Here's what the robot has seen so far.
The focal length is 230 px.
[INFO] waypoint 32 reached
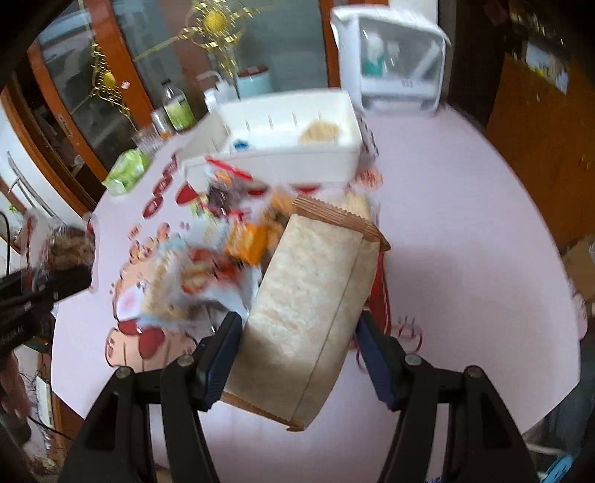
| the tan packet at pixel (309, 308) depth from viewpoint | 10.8 cm |
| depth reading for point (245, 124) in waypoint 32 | 47.5 cm |
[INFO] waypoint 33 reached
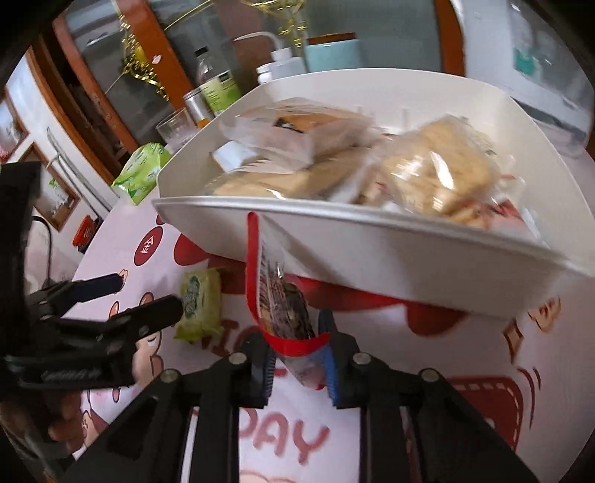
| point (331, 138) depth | 15.0 cm |
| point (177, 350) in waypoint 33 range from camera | 16.3 cm |
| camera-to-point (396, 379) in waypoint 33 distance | 6.8 cm |
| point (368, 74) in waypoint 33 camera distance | 19.3 cm |
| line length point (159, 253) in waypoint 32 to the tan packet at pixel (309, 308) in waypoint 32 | 30.8 cm |
